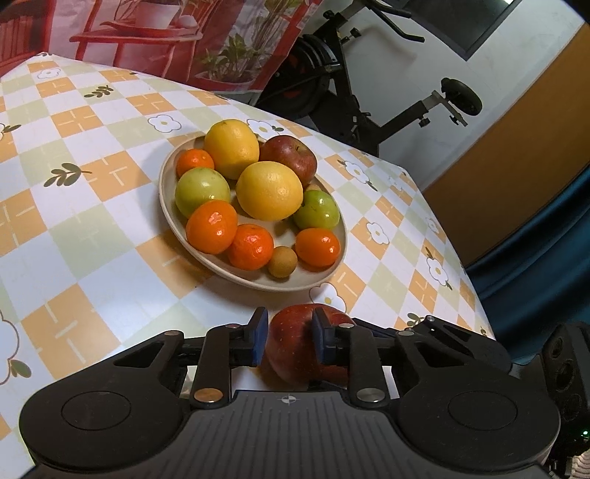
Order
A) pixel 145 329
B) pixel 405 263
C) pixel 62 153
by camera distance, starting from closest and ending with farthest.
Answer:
1. pixel 145 329
2. pixel 62 153
3. pixel 405 263

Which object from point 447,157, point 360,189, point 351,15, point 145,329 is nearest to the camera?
point 145,329

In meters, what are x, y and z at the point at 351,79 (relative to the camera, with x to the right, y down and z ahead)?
(0.347, -0.940, 1.293)

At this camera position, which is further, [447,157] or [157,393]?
[447,157]

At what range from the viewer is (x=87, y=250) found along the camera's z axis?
6.59 inches

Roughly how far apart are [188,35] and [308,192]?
0.81 metres

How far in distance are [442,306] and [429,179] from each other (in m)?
1.21

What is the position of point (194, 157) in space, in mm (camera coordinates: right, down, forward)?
(-86, -83, 231)

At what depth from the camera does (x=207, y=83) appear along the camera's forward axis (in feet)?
3.00

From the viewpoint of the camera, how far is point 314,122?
1296mm

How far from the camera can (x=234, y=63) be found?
35.85 inches

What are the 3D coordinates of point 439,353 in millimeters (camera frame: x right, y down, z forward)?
(50, 35, 78)

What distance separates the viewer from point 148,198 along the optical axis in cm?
22.2

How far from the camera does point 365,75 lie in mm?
1243

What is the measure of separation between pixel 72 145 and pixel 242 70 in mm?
1017

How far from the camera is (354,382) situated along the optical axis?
6.6 cm

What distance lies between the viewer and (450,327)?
0.616ft

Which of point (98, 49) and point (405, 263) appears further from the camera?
point (98, 49)

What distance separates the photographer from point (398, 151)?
53.44 inches

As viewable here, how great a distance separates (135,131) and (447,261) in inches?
20.98

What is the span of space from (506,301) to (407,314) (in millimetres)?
565

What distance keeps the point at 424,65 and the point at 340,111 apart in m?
0.55
